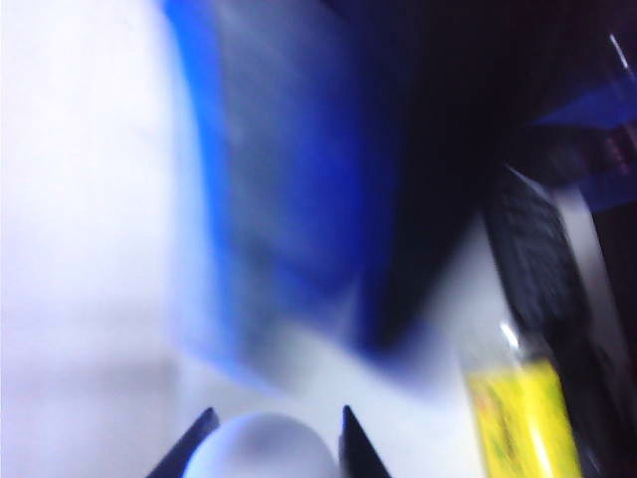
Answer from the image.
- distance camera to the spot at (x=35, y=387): 23.9 cm
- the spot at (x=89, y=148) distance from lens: 29.1 cm
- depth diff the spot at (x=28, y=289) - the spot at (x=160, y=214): -6.0 cm
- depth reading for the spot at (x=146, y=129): 31.9 cm
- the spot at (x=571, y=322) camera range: 46.1 cm
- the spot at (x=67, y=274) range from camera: 26.3 cm
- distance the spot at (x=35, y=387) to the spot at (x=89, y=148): 14.5 cm
